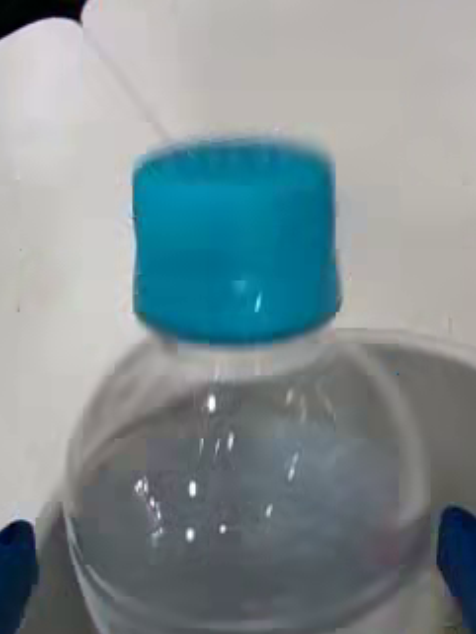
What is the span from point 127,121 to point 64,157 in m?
0.06

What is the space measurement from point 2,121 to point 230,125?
0.20 meters

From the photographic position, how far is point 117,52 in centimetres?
67.4

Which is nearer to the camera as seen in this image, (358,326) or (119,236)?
(358,326)

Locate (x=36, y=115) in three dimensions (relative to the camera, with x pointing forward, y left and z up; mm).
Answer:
(650, 169, 169)

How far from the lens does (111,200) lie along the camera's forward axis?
1.958 feet

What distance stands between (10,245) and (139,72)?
19.0 cm

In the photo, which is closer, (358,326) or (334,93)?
(358,326)

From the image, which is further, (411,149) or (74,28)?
(74,28)

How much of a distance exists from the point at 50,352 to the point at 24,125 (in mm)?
217

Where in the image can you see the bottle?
(251, 510)

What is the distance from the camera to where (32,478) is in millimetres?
502

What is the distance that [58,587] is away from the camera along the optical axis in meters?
0.25

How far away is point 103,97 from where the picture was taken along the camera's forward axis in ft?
2.13

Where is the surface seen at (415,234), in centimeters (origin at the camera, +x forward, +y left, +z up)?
(54.7, -12.5, 5.8)

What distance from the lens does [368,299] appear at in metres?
0.53

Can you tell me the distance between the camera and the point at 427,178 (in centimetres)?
56.8

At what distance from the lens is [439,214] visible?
552mm
